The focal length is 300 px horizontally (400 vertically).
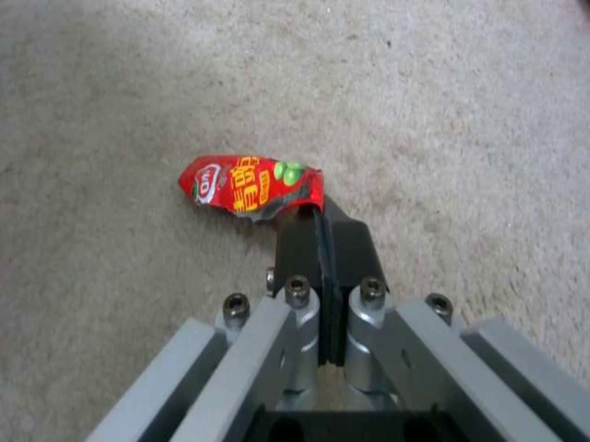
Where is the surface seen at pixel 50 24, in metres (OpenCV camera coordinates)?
(-0.165, -0.098, 0.200)

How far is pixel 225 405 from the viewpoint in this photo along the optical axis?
0.058 metres

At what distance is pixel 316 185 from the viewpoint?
13.4 cm

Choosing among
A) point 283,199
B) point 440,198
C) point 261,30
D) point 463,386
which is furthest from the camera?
point 261,30

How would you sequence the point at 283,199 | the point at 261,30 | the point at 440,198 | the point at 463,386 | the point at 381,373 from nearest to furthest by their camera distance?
the point at 463,386, the point at 381,373, the point at 283,199, the point at 440,198, the point at 261,30

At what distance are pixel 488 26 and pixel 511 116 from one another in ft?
0.275

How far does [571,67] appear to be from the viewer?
242 mm

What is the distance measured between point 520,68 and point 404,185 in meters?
0.148

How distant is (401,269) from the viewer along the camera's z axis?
152 millimetres

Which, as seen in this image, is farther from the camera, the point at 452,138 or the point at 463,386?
the point at 452,138

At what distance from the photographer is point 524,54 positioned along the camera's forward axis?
24.3 centimetres

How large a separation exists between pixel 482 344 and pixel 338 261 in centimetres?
4.6

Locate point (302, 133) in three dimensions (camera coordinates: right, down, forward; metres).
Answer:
(0.004, -0.039, 0.183)

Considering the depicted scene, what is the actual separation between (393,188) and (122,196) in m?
0.145

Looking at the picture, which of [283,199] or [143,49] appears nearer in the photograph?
[283,199]

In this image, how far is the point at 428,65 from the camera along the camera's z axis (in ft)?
0.732

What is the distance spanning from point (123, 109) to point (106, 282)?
83 millimetres

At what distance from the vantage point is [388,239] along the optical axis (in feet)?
0.521

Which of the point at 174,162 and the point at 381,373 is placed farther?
the point at 174,162

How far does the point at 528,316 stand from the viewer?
0.148m

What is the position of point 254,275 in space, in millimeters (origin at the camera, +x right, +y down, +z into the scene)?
(-20, 20, 143)

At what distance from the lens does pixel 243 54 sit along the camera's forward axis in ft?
0.679

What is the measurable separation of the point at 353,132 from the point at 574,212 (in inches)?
5.35
